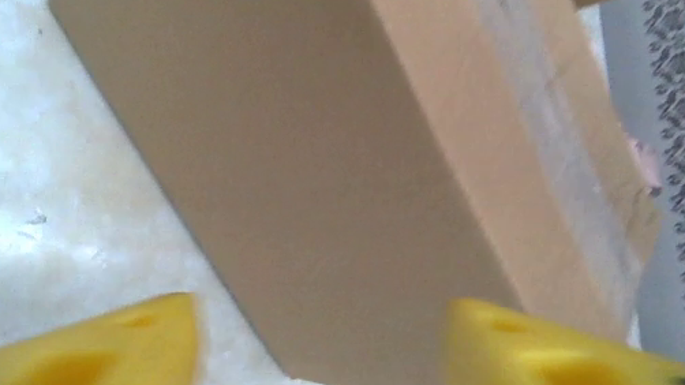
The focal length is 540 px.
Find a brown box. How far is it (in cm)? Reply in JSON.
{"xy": [328, 32], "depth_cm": 15.1}
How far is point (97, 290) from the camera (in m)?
0.240
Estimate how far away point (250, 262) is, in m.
0.250
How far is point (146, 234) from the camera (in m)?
0.259
